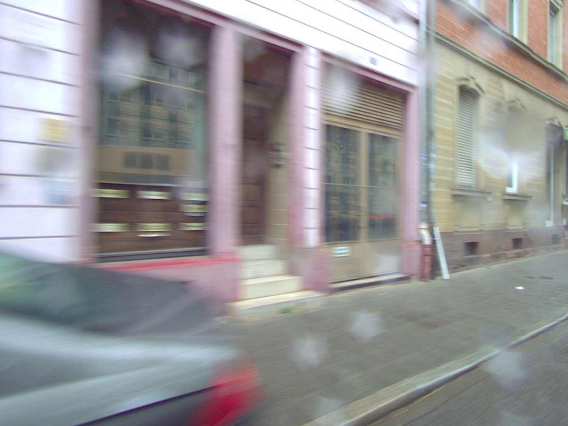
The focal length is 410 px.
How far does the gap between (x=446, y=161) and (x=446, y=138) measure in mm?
452

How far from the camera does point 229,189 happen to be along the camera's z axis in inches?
199

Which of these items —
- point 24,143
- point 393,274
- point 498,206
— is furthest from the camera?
point 498,206

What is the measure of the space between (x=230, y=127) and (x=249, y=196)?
100 cm

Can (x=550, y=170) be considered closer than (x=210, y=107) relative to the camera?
No

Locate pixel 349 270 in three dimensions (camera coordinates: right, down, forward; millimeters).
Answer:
(1059, 893, 6634)

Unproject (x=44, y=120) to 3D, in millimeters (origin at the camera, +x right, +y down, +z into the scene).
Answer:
(-2194, -816, 3815)

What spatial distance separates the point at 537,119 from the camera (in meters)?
11.4

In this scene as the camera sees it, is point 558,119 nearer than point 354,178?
No

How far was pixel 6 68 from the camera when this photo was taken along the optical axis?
3.60 m

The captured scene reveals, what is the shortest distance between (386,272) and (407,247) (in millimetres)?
628

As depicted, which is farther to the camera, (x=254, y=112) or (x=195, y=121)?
(x=254, y=112)

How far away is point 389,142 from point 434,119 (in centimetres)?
92

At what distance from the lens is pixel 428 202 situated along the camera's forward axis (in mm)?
7831

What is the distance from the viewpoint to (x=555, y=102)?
12369 millimetres

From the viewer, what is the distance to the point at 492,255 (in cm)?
942

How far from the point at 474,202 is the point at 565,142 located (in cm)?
669

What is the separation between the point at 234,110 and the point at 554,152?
11.7 meters

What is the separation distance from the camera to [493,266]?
915cm

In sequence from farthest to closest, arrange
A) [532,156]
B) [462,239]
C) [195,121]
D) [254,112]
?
[532,156]
[462,239]
[254,112]
[195,121]

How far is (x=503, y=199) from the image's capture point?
9954 mm

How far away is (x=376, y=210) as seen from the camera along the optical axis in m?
7.10

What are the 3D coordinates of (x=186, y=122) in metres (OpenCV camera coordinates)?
(-1.12, -1.00, 4.73)
